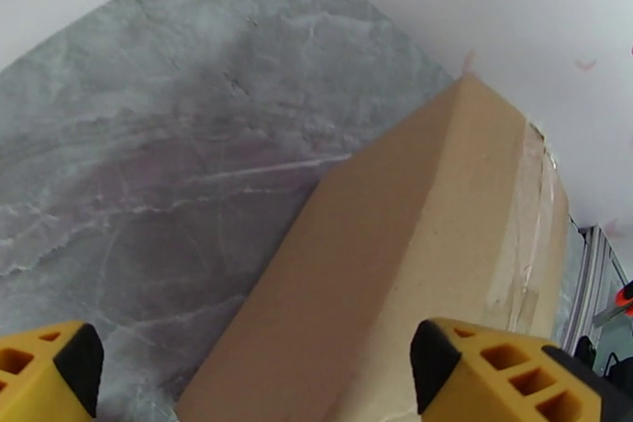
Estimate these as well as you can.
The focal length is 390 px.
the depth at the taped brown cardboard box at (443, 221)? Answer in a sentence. The z-distance from the camera to the taped brown cardboard box is 14.1 cm.
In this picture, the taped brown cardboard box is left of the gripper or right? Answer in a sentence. For alignment with the taped brown cardboard box, the direction of travel is right.
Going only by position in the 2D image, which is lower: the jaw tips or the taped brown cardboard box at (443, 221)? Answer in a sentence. The jaw tips are lower in the 2D image.
